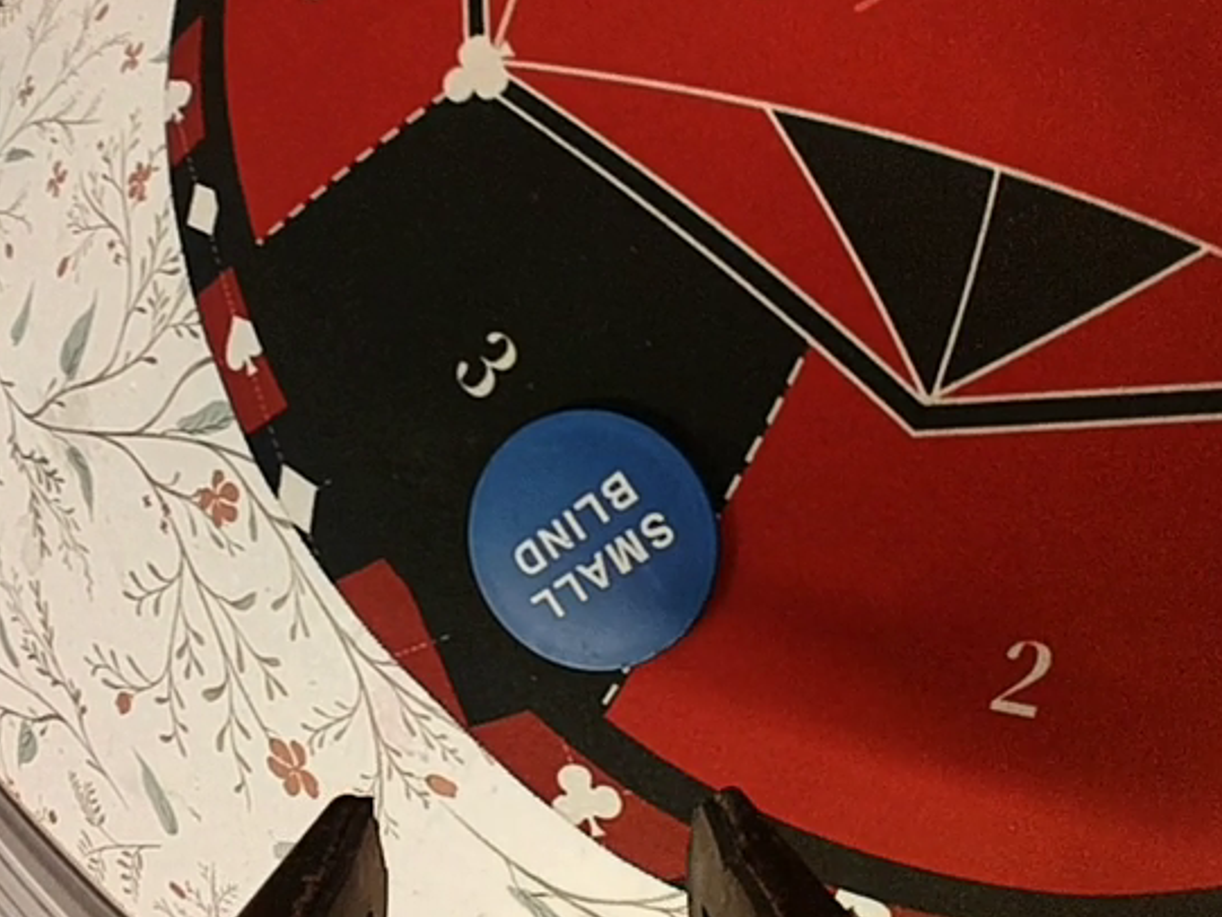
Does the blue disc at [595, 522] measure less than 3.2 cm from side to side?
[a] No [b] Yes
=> [a]
